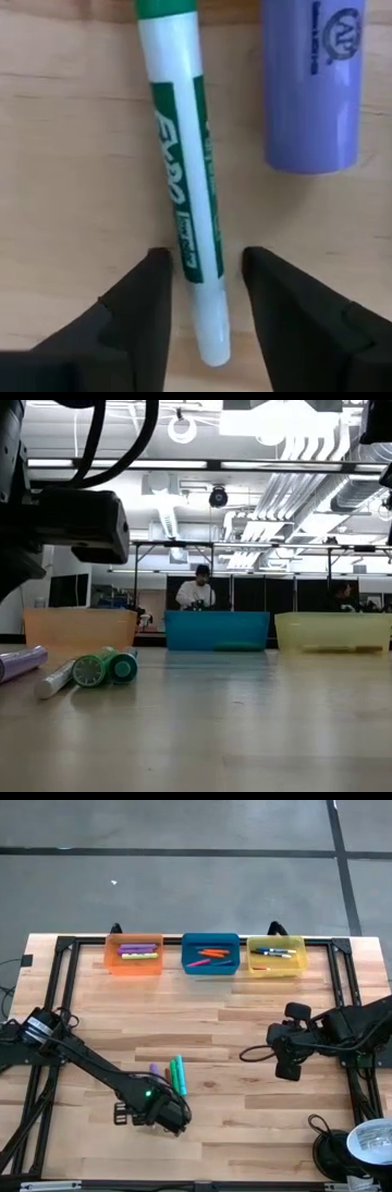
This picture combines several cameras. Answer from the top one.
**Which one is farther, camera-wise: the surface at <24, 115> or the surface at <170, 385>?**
The surface at <170, 385>

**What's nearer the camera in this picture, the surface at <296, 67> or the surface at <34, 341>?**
The surface at <296, 67>

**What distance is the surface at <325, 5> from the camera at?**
0.063 meters

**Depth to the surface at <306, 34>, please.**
0.064 meters

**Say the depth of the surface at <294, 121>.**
0.071 meters

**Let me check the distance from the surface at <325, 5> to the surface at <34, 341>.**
0.103 meters

